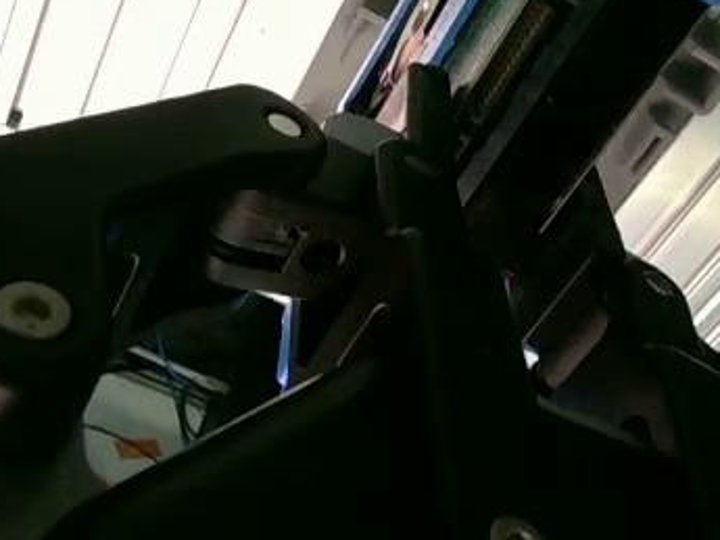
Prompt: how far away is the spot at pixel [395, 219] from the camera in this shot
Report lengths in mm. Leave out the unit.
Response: 103

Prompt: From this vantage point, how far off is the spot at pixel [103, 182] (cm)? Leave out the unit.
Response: 9.0

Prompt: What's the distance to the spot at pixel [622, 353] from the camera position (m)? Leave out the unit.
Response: 0.112

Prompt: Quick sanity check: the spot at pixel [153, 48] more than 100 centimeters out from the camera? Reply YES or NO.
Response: NO

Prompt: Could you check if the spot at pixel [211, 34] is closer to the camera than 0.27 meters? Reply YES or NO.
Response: NO

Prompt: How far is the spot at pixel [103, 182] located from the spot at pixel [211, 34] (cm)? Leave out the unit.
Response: 41.8

